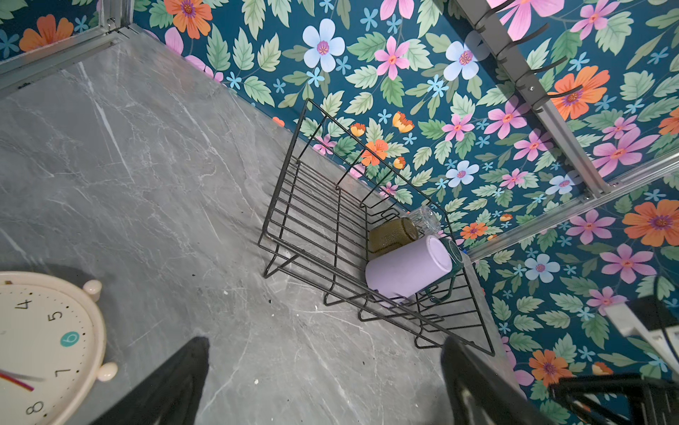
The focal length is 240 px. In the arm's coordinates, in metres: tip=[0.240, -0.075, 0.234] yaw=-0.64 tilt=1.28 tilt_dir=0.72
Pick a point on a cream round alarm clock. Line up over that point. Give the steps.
Cream round alarm clock: pixel (53, 331)
Where the gripper would land: (183, 411)
Error right in the picture ≈ -0.118 m
Error up in the picture ≈ 0.038 m
Picture right, in the arm's axes = (cos(yaw), sin(yaw)) = (cos(-0.64), sin(-0.64)) = (0.802, -0.597)
Picture up, in the arm's axes = (-sin(yaw), cos(yaw)) = (0.597, 0.802)
Move = error right × picture right + error up × picture up = -0.118 × (0.802, -0.597) + 0.038 × (0.597, 0.802) = (-0.072, 0.101) m
New position = tip + move = (0.240, -0.075) + (-0.072, 0.101) = (0.168, 0.026) m
Distance to move = √((-0.072)² + 0.101²) = 0.124 m
Lined up already (within 0.02 m)? 0.124 ≥ 0.02, so no
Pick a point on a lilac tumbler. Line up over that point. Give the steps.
Lilac tumbler: pixel (399, 273)
Where the gripper would land: (183, 411)
Error right in the picture ≈ 0.244 m
Error up in the picture ≈ 0.173 m
Picture right, in the arm's axes = (cos(yaw), sin(yaw)) = (cos(-0.64), sin(-0.64)) = (0.802, -0.597)
Picture up, in the arm's axes = (-sin(yaw), cos(yaw)) = (0.597, 0.802)
Move = error right × picture right + error up × picture up = 0.244 × (0.802, -0.597) + 0.173 × (0.597, 0.802) = (0.299, -0.007) m
New position = tip + move = (0.240, -0.075) + (0.299, -0.007) = (0.539, -0.082) m
Distance to move = √(0.299² + (-0.007)²) = 0.299 m
Lined up already (within 0.02 m)? 0.299 ≥ 0.02, so no
